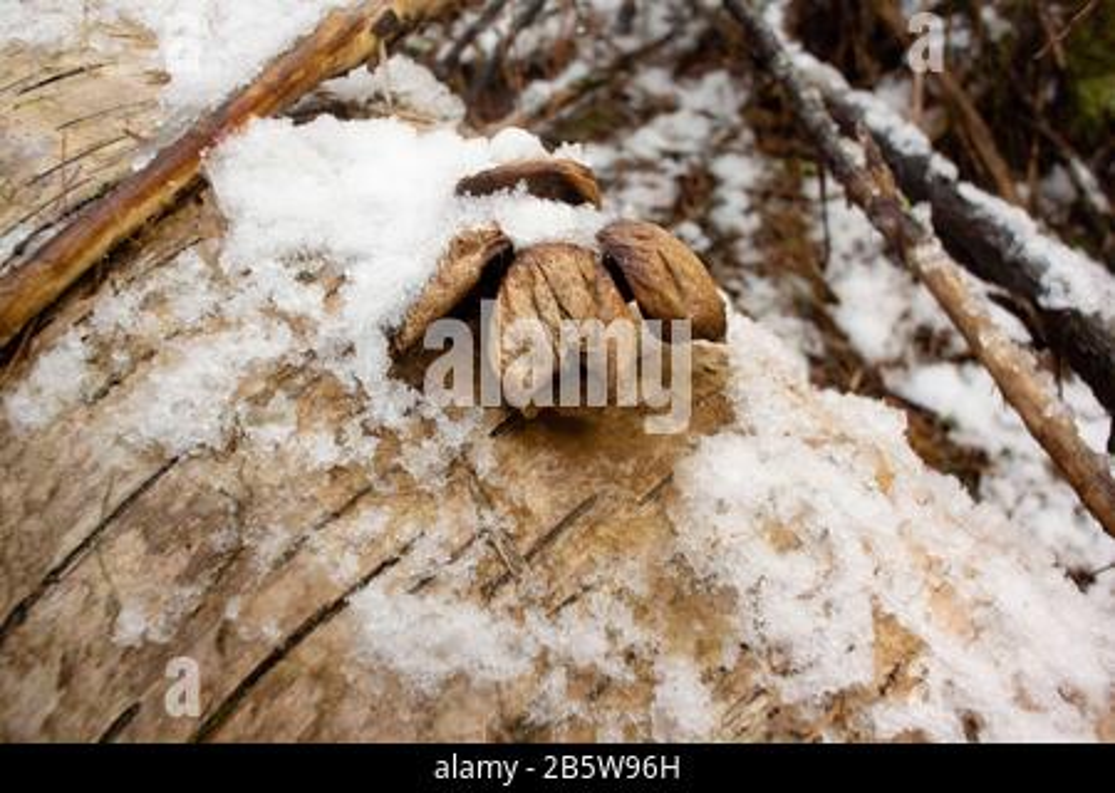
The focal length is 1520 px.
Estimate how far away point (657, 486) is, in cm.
37.0
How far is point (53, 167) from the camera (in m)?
0.416
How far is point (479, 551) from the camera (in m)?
0.355
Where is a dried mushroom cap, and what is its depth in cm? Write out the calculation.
Pixel: (546, 313)
Edges: (504, 390), (590, 251)
Size in pixels = sqrt((590 - 504)^2 + (390 - 251)^2) = 163 px
Real size ≈ 3.9 cm
Distance from the camera = focal length * real size / size in pixels = 1520 * 3.9 / 163 = 36.4 cm
